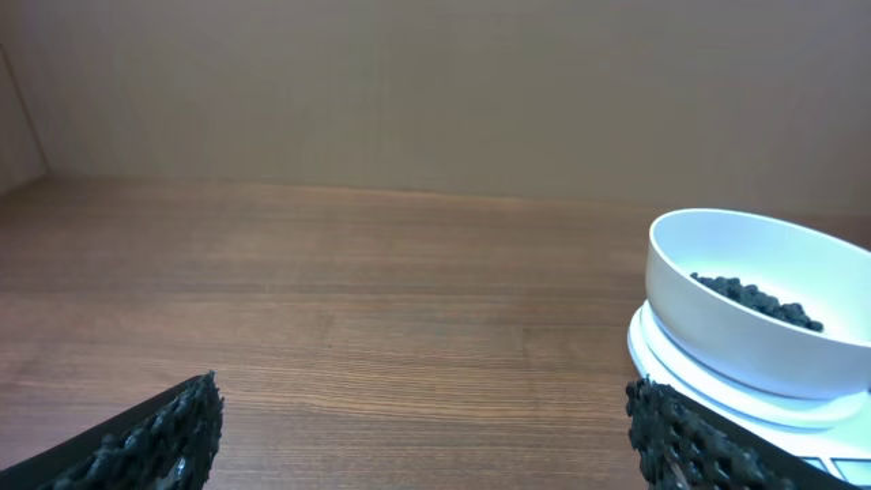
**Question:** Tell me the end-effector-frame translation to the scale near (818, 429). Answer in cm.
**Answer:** right: 23.8, then down: 15.0, then forward: 12.4

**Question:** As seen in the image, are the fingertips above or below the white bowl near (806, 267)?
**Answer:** below

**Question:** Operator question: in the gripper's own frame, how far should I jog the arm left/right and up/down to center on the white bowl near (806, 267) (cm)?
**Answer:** right: 29.1, then down: 9.4

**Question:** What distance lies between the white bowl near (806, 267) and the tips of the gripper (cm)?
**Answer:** 38.4

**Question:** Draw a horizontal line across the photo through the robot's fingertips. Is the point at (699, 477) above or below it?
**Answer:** below

